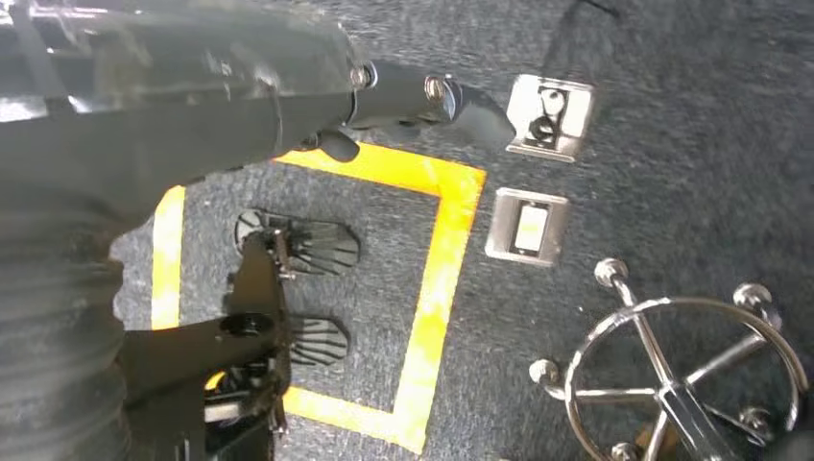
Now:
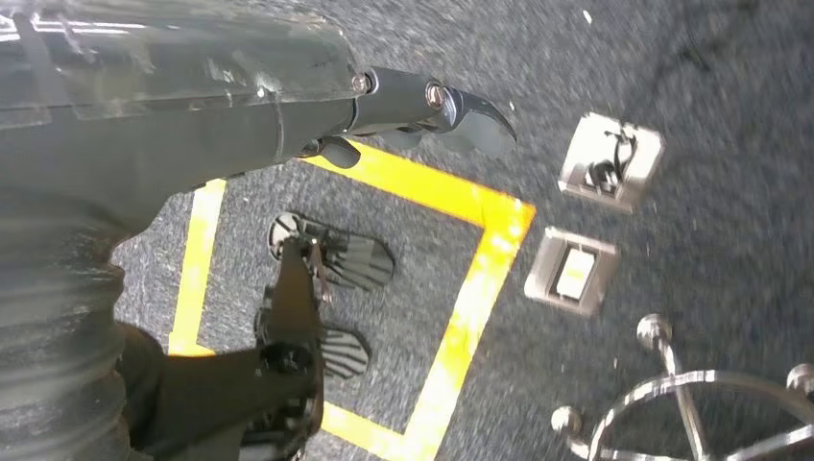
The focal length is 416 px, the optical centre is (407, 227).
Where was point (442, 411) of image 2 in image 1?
[427, 382]
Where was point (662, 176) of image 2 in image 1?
[596, 123]
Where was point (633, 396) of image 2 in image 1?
[596, 330]
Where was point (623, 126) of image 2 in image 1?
[554, 81]
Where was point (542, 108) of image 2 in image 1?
[477, 74]
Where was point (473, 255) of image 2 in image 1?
[433, 225]
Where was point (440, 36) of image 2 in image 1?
[371, 17]
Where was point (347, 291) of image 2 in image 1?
[318, 278]
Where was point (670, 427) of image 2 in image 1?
[639, 363]
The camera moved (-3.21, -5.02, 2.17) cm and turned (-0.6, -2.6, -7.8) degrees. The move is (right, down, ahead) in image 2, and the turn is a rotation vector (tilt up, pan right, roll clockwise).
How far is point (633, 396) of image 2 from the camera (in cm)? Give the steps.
Same point in image 1: (596, 330)
Lens distortion: small
With the camera's turn undone = (596, 330) rotated by (0.6, 2.6, 7.8) degrees = (603, 354)
Shift in y = 354 - 396 = -42 px
Pixels from centre = 354 - 227 = 127 px
Depth = (focal length * move down - pixels from centre * move ahead) / shift = (416 * (-5.02) - 127 * 2.17) / (-42) = (-2088.32 - 275.59) / (-42) = -2363.91 / (-42) = 56.3 cm
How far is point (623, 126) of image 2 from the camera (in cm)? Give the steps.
Same point in image 1: (554, 81)
Lens distortion: small
With the camera's turn undone = (554, 81) rotated by (0.6, 2.6, 7.8) degrees = (595, 96)
Shift in y = 96 - 126 = -30 px
Pixels from centre = 96 - 227 = -131 px
Depth = (focal length * move down - pixels from centre * move ahead) / shift = (416 * (-5.02) - (-131) * 2.17) / (-30) = (-2088.32 - (-284.27)) / (-30) = -1804.05 / (-30) = 60.1 cm
